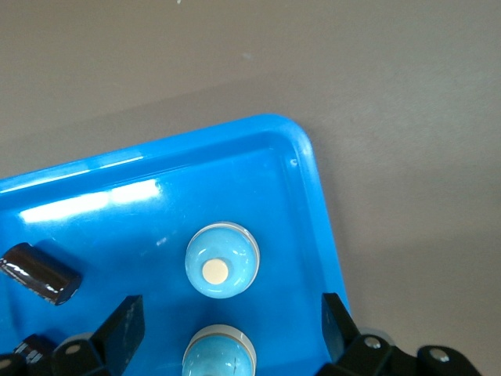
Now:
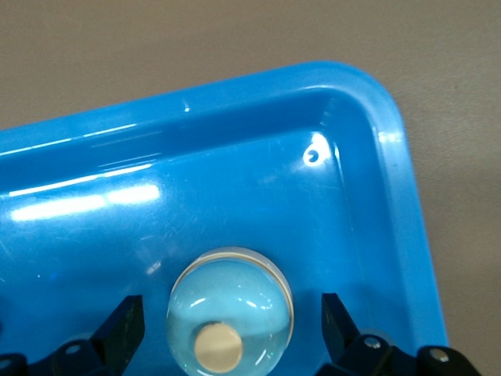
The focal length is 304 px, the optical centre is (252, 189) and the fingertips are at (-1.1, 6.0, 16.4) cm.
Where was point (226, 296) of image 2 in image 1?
[219, 246]
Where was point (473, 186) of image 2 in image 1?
[362, 180]
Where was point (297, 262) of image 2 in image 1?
[261, 230]
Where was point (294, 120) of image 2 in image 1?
[255, 146]
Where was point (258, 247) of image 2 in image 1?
[237, 221]
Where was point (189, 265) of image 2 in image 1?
[196, 233]
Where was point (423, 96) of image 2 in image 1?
[332, 127]
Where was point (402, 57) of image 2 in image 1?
[320, 103]
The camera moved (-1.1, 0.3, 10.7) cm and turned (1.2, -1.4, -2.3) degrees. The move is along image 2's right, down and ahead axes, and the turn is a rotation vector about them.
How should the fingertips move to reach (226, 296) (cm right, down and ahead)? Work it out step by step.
Match in image 1: (219, 246)
Lens distortion: small
With the camera's turn undone = (219, 246) rotated by (-1.2, 1.4, 2.3) degrees = (224, 251)
Shift in y = 251 - 296 = -45 px
Pixels from centre = 251 - 189 = 62 px
Depth = (focal length · move down - pixels from centre · move ahead) / shift = (304 · 0.3 - 62 · 10.7) / (-45) = (91.2 - 663.4) / (-45) = -572.2 / (-45) = 12.7 cm
Right of the camera = (x - centre x) · depth / focal length = (226 - 252) · 12.7 / 304 = -1.1 cm
Down from the camera = (y - centre y) · depth / focal length = (296 - 189) · 12.7 / 304 = 4.5 cm
Offset = (right, down, depth) - fingertips = (-1.1, 4.5, 12.7) - (-1.1, 6.0, 16.4) = (0.0, -1.5, -3.7) cm
Between the fingers? no
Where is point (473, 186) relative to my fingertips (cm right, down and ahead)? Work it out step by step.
Match in image 1: (362, 180)
Lens distortion: small
With the camera's turn undone = (362, 180) rotated by (-1.2, 1.4, 2.3) degrees = (371, 191)
Shift in x = 371 - 473 = -102 px
Pixels from centre = 371 - 252 = 119 px
Depth = (focal length · move right - pixels from centre · move ahead) / shift = (304 · (-1.1) - 119 · 10.7) / (-102) = (-334.4 - 1273.3) / (-102) = -1607.7 / (-102) = 15.8 cm
Right of the camera ≈ 11.7 cm
Down from the camera ≈ -0.2 cm
Offset = (right, down, depth) - fingertips = (11.7, -0.2, 15.8) - (-1.1, 6.0, 16.4) = (12.8, -6.2, -0.6) cm
Between the fingers? no
